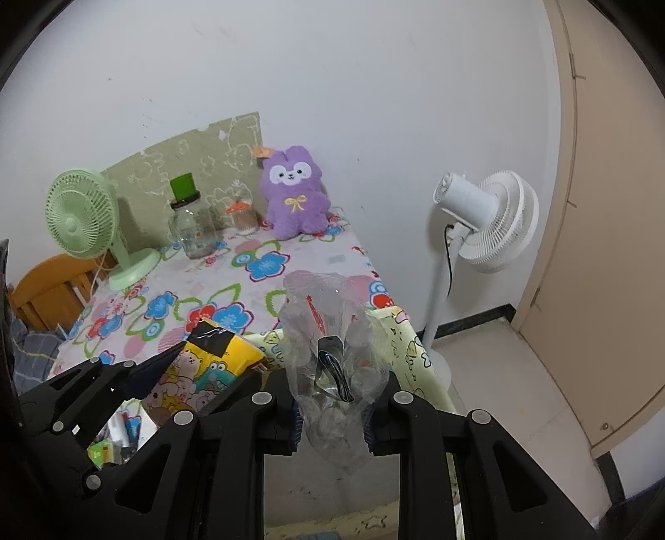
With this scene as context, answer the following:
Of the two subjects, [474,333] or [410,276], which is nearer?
[410,276]

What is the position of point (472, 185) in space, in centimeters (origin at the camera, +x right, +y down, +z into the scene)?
(34.9, -24.5, 52.4)

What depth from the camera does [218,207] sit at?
60.9 centimetres

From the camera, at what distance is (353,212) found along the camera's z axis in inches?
27.23

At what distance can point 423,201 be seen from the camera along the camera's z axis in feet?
2.299

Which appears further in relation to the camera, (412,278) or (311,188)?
(412,278)

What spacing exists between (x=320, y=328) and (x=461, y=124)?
2.517 feet

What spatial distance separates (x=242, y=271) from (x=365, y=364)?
408 millimetres

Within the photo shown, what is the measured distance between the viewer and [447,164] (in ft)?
2.091

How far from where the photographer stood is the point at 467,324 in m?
1.152

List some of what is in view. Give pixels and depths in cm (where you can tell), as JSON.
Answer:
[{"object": "pale yellow fabric bin", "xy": [399, 332], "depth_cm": 19.3}, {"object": "clear plastic bag", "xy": [333, 345]}]

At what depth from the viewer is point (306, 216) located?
51.7cm

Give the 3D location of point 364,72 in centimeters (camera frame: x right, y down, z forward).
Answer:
(8.3, -51.9, 46.0)

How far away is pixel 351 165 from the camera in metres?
0.608

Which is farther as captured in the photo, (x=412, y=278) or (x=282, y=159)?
(x=412, y=278)

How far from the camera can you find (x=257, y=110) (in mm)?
486

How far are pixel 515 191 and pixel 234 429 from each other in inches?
26.17

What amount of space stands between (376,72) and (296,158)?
1.015 feet
